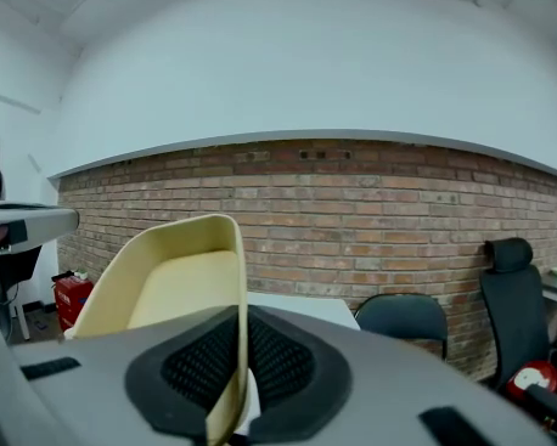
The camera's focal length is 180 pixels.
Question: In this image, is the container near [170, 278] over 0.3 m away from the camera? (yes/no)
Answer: no

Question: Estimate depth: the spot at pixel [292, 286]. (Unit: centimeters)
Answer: 78.6 cm

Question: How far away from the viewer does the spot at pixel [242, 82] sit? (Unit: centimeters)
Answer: 65.0 cm

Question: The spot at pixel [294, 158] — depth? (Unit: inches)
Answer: 30.8 in

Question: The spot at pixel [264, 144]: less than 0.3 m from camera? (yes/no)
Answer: no

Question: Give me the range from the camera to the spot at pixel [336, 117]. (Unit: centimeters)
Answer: 62.4 cm

